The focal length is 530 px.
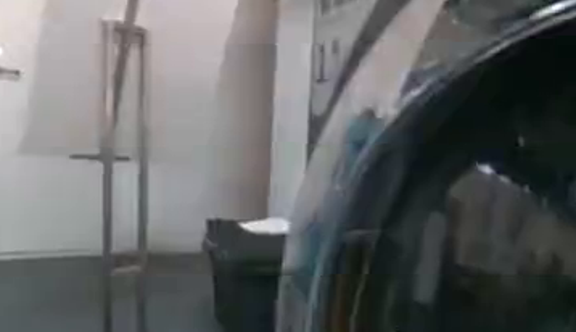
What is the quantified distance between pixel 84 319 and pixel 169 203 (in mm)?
1197

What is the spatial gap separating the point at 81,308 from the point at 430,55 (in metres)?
2.266

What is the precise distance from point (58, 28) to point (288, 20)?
104.0 cm

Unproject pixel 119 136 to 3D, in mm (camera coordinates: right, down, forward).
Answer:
(-497, -87, 1529)

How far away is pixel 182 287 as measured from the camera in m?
2.701

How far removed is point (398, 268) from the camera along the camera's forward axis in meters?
0.373

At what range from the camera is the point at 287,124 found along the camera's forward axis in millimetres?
2197

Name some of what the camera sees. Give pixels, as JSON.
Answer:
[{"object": "dryer door", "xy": [570, 240]}]

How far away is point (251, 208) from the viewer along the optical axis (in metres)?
3.449

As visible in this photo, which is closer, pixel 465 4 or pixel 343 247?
pixel 465 4

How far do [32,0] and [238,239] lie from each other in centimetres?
198.3

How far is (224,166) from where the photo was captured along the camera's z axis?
3.339m

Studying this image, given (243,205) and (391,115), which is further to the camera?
(243,205)

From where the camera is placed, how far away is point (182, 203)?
3.221 meters

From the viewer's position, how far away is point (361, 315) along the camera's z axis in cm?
37.4

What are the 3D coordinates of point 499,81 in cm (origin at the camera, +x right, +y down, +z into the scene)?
(10.8, -4.3, 28.3)

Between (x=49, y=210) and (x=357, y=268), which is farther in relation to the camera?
(x=49, y=210)

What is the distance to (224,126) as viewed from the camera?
331.9 centimetres
